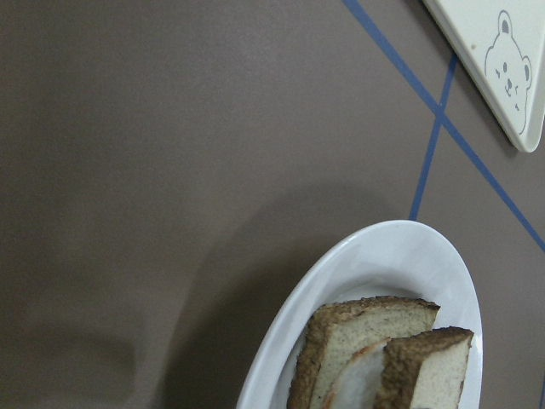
real distance the plate located at (x=375, y=256) to the spot at (x=170, y=371) - 5 inches
real distance the spot at (x=382, y=71) to the spot at (x=186, y=288) - 7 inches
real distance the spot at (x=315, y=53) to the spot at (x=154, y=129) - 4 inches
real distance the spot at (x=95, y=48) to the spot at (x=316, y=211) - 5 inches
closer to camera (the spot at (x=316, y=211) vs the spot at (x=186, y=288)) - The spot at (x=186, y=288)
camera range gap the spot at (x=382, y=71) over the spot at (x=95, y=48) - 5 inches
the plate located at (x=375, y=256) distance from lens - 9 inches
front-most of the spot at (x=170, y=371), the spot at (x=315, y=53) - The spot at (x=170, y=371)
